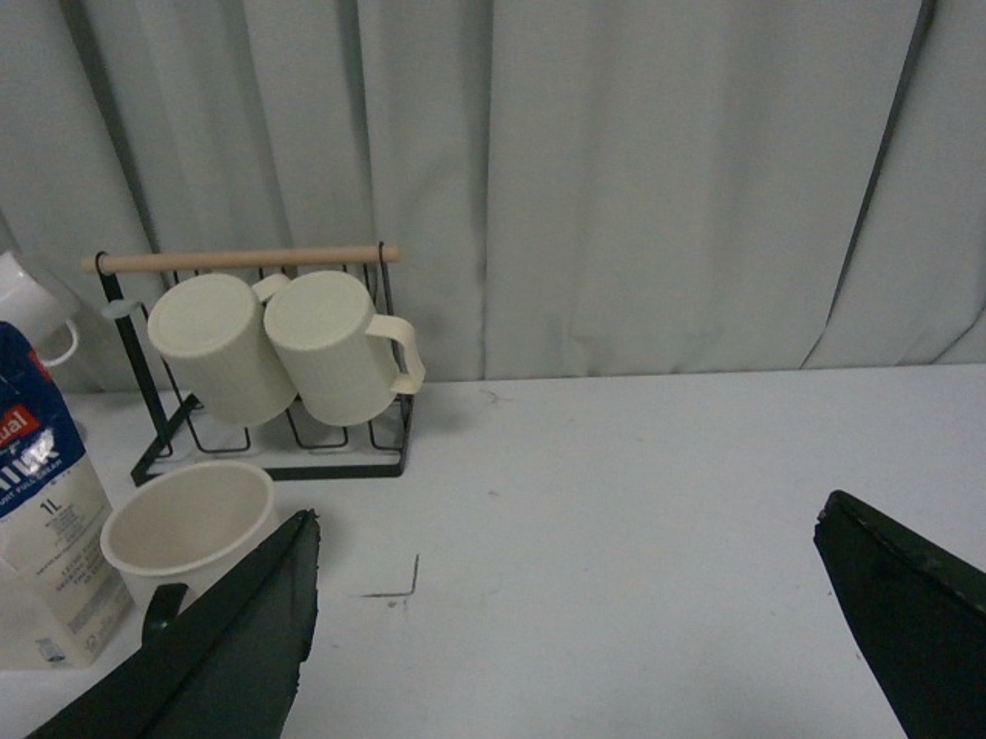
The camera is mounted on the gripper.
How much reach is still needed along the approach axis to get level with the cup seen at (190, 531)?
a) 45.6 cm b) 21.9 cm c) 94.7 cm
b
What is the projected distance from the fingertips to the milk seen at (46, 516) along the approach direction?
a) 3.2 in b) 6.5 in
b
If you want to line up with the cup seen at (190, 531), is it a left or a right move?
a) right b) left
b
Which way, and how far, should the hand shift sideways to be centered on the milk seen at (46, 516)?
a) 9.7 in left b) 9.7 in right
a
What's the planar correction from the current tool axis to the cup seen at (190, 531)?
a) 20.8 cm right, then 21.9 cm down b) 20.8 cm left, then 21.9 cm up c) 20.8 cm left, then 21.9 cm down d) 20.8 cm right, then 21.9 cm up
c
